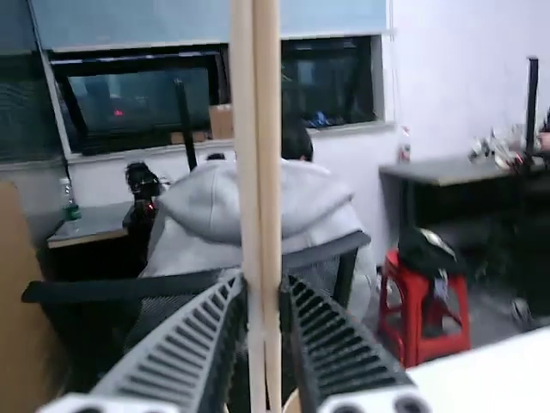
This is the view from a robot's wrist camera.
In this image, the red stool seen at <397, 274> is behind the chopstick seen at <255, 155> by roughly four feet.
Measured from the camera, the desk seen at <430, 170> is six feet away.
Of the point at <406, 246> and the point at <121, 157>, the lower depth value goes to the point at <406, 246>.
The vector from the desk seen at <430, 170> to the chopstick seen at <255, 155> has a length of seven feet.
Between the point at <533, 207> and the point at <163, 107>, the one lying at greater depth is the point at <163, 107>.
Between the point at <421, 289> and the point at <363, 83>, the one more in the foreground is the point at <421, 289>.
